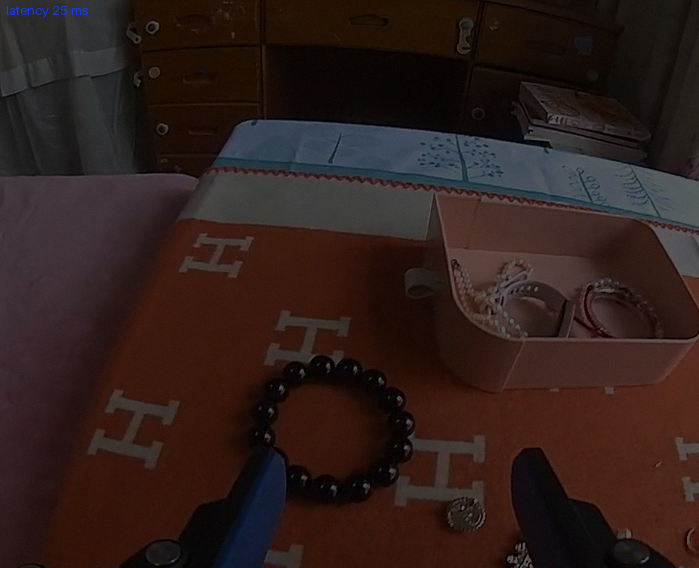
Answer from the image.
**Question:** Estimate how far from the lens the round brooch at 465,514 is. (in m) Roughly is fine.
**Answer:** 0.22 m or so.

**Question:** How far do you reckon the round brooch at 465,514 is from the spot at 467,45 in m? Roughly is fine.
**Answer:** I get 1.08 m.

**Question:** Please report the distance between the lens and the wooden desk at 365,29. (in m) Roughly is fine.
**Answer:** About 1.03 m.

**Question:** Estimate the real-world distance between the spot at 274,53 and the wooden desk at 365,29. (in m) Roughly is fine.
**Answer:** Somewhere around 0.25 m.

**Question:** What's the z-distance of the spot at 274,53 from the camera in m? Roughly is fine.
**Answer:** Approximately 1.14 m.

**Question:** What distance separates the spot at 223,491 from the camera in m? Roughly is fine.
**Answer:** Roughly 0.23 m from the viewpoint.

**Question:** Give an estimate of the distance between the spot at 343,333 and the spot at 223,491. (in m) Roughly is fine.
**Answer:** Just about 0.12 m.

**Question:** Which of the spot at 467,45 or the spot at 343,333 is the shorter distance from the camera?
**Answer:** The spot at 343,333 sits closer.

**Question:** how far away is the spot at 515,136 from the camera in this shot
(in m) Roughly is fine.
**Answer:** Estimated at 0.99 m.

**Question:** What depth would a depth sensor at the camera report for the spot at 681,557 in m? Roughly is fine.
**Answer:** The depth is 0.19 m.

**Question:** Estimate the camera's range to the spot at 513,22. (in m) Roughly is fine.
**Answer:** It's 0.97 m away.

